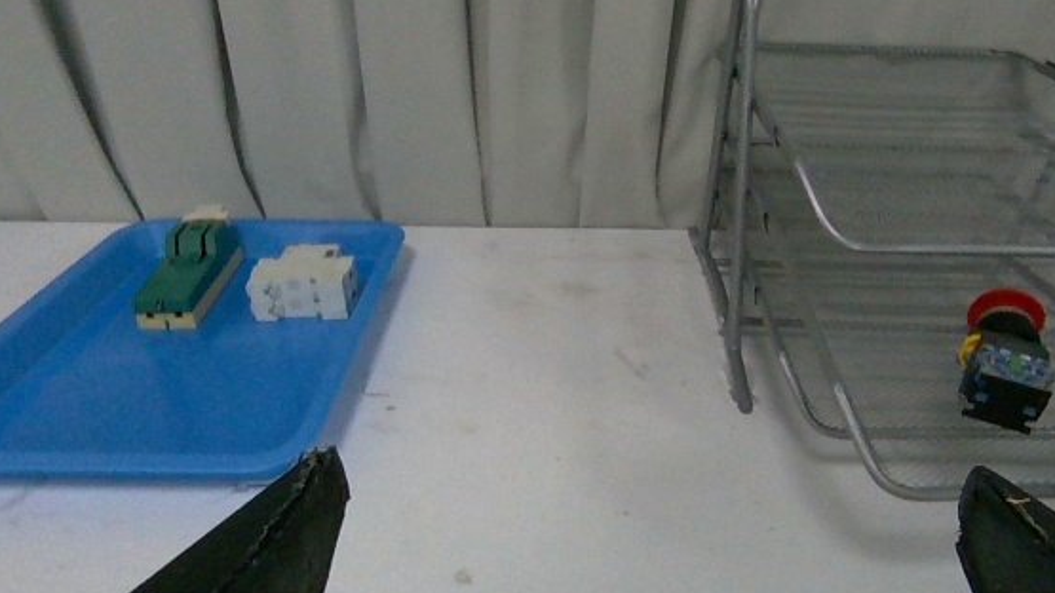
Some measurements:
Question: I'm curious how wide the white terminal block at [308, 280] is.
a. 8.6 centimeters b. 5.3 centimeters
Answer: a

